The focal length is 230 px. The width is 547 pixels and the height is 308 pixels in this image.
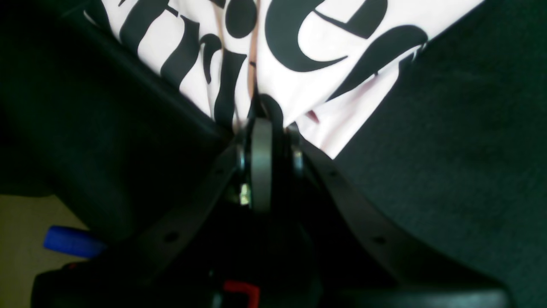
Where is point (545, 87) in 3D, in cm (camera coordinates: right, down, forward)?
(13.6, -3.3, 11.5)

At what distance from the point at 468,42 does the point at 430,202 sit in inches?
3.44

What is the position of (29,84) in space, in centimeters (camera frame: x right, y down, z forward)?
(-17.7, -5.1, 16.6)

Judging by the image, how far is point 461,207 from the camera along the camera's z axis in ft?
0.368

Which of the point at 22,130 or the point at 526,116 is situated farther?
the point at 22,130

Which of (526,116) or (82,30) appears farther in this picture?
(82,30)

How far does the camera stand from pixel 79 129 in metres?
0.155

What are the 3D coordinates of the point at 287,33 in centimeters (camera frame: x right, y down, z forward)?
(0.7, -6.1, 11.8)

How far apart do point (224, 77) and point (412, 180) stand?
0.111 m

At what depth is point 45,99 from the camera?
163 millimetres

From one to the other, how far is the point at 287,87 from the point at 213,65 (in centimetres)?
4.7

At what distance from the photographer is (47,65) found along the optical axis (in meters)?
0.166

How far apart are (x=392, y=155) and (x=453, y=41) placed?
7.0cm

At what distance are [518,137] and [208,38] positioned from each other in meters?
0.169

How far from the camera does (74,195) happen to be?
152mm

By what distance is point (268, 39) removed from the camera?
11.8 cm

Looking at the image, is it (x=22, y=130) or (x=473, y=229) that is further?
(x=22, y=130)

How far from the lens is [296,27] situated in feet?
0.385

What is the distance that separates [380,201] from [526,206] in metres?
0.066

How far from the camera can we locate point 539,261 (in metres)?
0.104

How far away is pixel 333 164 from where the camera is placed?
86 millimetres
